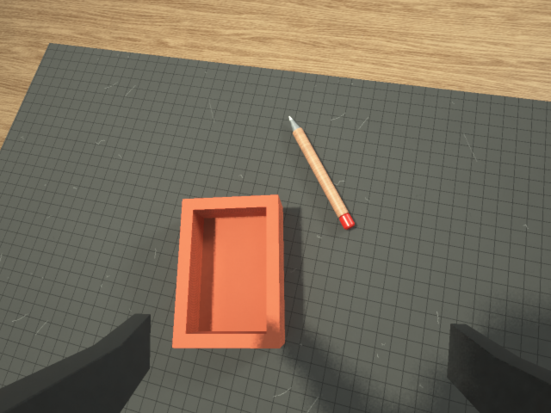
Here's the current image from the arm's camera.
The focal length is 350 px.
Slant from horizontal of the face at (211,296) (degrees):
0
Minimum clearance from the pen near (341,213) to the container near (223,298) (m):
0.030
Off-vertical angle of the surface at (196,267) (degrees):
0
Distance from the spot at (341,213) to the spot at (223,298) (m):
0.093
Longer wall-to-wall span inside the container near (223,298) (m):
0.073
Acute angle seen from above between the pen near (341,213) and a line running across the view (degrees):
65
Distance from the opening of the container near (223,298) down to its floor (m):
0.022
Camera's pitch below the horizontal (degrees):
73
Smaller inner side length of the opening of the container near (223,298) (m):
0.046
